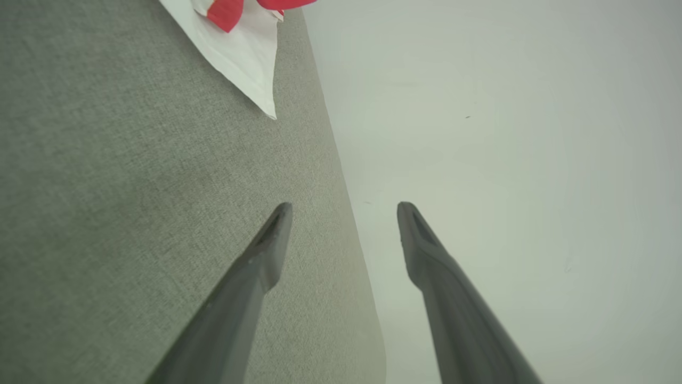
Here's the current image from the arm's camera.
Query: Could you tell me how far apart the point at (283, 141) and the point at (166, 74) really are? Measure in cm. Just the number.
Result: 11.3
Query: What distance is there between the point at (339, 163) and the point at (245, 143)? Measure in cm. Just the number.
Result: 25.9
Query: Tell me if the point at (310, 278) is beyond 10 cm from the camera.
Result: Yes
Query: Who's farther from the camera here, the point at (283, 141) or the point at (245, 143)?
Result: point at (283, 141)
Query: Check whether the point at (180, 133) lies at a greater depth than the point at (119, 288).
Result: Yes
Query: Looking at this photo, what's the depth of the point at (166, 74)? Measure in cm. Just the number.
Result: 13.3
